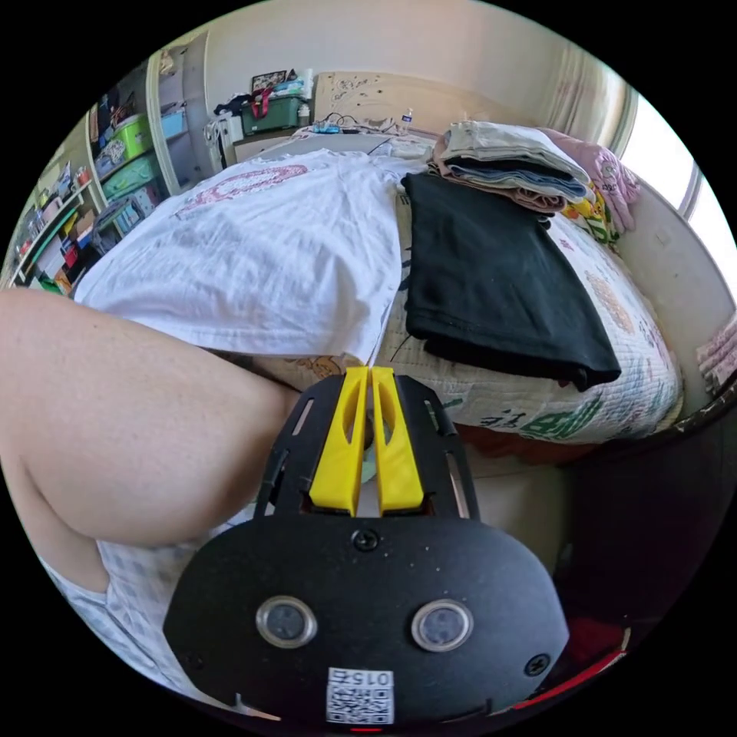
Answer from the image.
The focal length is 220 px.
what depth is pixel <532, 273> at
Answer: 30.0 cm.
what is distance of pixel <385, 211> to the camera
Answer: 34.2 cm.
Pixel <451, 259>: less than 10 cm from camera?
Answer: No.
